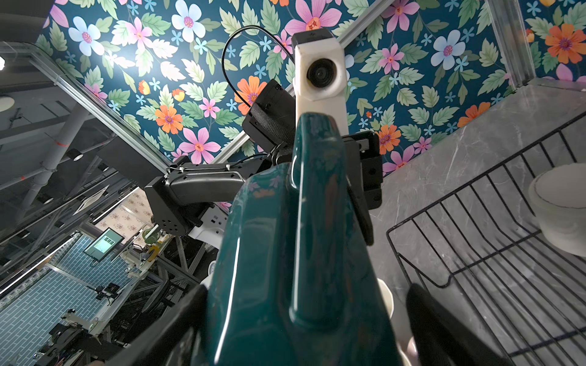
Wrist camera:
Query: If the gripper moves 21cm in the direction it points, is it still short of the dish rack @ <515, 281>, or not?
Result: no
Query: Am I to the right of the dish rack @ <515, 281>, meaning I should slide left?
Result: no
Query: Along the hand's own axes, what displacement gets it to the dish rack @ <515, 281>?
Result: right by 31.3cm, down by 17.5cm and forward by 14.7cm
